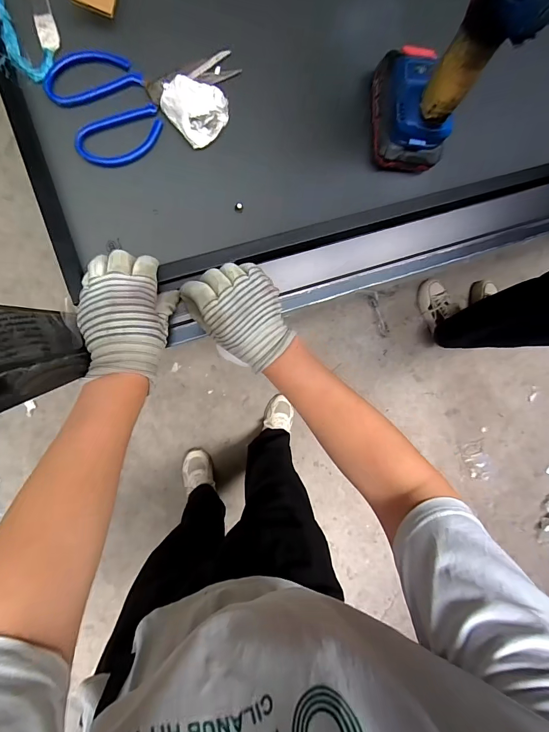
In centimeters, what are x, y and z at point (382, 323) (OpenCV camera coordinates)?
(41.2, -16.1, 134.9)

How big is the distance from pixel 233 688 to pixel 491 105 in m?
0.968

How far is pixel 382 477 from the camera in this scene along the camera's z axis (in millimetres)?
330

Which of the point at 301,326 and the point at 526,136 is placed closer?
the point at 526,136

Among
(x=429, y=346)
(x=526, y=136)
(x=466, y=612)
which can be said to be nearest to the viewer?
(x=466, y=612)

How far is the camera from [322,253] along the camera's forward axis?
1066 mm

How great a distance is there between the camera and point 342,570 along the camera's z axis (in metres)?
1.336

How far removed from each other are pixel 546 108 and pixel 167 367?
1190 mm

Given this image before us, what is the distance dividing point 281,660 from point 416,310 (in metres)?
1.301

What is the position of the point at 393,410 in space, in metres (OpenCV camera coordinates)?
(0.485, 0.179, 1.436)

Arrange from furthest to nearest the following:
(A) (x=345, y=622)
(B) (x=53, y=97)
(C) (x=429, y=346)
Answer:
(C) (x=429, y=346)
(B) (x=53, y=97)
(A) (x=345, y=622)

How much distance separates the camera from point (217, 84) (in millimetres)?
401

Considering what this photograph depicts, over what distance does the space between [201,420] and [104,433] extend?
1.023m

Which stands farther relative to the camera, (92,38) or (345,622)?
(92,38)

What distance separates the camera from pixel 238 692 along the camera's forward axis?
0.251 metres

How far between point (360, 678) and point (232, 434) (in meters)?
1.092

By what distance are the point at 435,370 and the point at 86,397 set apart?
4.374 feet

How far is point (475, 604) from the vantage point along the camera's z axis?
23.0cm

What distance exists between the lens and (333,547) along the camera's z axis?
137.0cm

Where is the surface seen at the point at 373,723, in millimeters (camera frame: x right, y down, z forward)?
(58, 209, 206)

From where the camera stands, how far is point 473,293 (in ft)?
4.508

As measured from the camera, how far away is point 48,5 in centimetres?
37.2

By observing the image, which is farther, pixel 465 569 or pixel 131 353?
pixel 131 353
